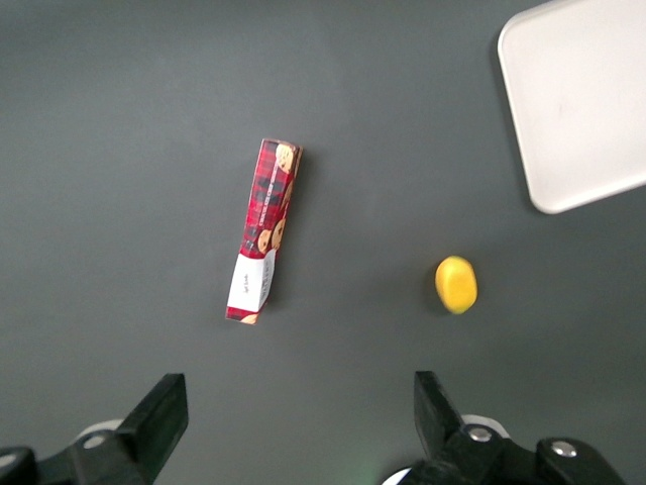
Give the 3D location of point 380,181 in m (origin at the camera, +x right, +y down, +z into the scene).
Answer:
(0.076, -0.094, 0.554)

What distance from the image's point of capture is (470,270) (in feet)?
1.80

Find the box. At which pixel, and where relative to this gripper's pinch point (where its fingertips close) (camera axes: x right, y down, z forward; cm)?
(261,230), offset (-6.6, -7.3, 31.6)

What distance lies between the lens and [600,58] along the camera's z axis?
0.52m

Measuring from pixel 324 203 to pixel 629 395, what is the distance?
1.907 ft

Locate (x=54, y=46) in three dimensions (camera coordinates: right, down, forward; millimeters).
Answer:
(-359, -265, 515)

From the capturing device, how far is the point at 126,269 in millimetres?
580

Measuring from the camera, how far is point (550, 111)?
53.5 centimetres

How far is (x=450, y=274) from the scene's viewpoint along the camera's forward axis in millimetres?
542

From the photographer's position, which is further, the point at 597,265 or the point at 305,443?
the point at 305,443

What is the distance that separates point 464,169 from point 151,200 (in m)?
0.45

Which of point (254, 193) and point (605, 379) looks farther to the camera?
point (605, 379)

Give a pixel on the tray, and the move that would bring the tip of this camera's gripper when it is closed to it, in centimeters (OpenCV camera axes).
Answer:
[580,100], offset (36.1, -25.4, 36.9)

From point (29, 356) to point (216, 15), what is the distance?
58.0cm

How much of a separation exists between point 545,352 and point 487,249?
19.8 cm

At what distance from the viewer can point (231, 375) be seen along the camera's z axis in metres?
0.62

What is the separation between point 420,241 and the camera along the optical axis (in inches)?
22.57

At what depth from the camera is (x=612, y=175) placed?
0.56 m

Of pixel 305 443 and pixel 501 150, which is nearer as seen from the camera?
pixel 501 150
